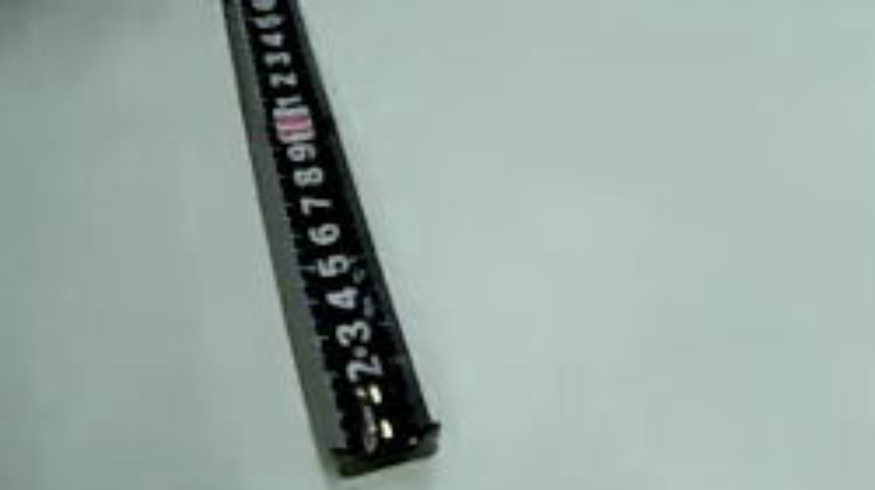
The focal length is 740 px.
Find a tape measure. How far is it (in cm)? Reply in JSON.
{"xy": [355, 365], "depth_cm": 17.5}
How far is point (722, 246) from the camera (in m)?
0.204
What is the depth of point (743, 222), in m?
0.208
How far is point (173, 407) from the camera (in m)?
0.181
